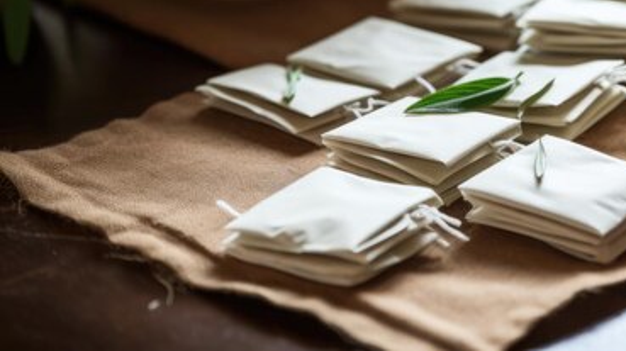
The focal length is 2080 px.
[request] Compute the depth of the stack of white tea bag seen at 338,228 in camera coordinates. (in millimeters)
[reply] 647 mm
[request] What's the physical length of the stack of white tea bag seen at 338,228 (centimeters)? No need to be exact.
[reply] 7 cm
